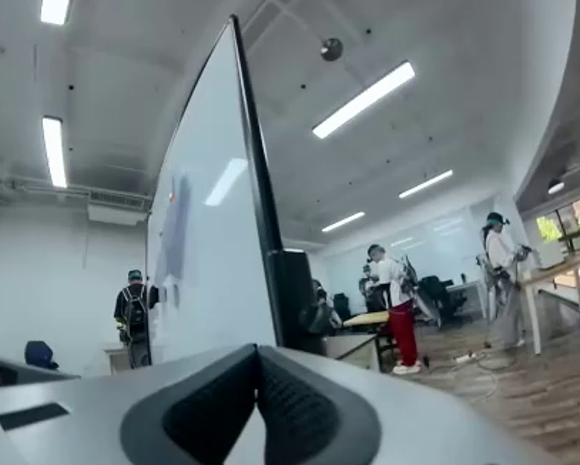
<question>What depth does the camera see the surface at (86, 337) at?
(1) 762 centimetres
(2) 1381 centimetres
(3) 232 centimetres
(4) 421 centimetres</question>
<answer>3</answer>
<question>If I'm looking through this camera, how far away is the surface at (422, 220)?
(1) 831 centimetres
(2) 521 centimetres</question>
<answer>2</answer>
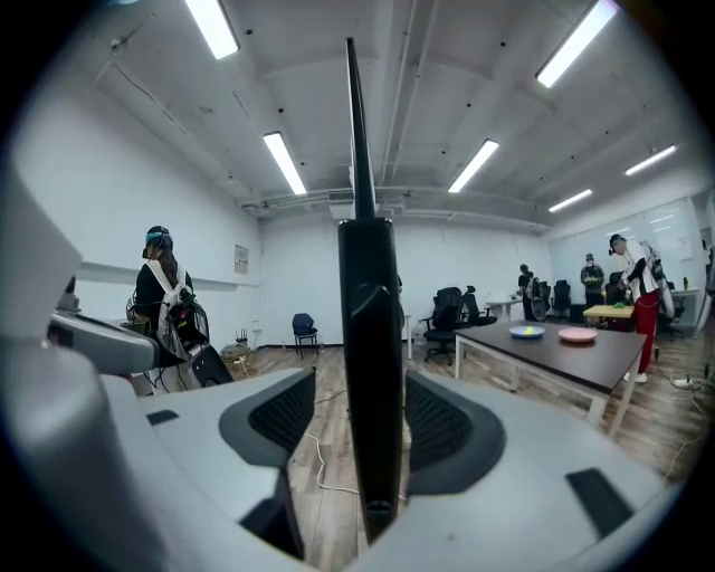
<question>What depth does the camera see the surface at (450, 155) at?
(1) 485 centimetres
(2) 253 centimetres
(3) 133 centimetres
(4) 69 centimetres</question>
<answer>2</answer>
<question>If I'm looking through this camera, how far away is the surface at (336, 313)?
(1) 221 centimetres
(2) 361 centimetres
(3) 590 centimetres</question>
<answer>2</answer>
